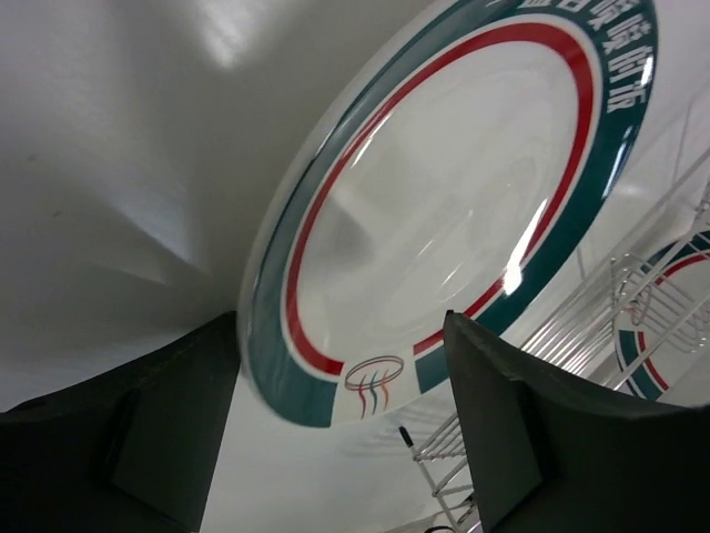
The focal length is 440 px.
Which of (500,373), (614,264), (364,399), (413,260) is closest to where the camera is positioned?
(500,373)

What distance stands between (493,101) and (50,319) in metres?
0.144

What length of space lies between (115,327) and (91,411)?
57 mm

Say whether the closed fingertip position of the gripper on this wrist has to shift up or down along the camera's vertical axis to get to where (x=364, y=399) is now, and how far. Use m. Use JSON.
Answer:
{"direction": "down", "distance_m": 0.046}

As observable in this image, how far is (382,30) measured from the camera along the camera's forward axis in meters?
0.113

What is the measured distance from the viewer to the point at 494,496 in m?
0.096

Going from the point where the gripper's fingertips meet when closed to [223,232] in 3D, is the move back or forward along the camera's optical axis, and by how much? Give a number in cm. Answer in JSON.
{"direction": "back", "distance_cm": 2.6}

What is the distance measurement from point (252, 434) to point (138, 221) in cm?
12.4

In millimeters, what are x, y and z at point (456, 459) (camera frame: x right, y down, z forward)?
(107, 212, 478)

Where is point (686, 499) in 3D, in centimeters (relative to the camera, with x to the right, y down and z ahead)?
(3.4, 2.4, 4.5)

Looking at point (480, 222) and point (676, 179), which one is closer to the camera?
point (480, 222)

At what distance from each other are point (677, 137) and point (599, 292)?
0.571ft

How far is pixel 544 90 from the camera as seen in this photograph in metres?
0.153

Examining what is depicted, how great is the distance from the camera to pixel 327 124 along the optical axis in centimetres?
11.8

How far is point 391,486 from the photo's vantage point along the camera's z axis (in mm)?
401

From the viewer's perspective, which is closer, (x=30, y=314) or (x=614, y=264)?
(x=30, y=314)

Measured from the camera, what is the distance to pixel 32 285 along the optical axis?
0.100 meters

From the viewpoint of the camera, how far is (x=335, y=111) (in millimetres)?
117

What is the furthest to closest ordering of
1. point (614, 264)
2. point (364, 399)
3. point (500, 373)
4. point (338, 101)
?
point (614, 264) > point (364, 399) > point (338, 101) > point (500, 373)

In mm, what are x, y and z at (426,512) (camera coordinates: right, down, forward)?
(94, 342, 603)

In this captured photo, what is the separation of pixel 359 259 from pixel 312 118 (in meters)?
0.055

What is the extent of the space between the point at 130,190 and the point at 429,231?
0.107m

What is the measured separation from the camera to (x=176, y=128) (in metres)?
0.098

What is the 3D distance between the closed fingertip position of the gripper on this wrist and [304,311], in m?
0.013

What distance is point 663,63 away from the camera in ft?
0.724

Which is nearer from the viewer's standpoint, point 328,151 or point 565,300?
point 328,151

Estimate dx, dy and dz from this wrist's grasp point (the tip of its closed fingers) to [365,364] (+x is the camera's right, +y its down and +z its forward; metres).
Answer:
(0.010, 0.026, 0.049)
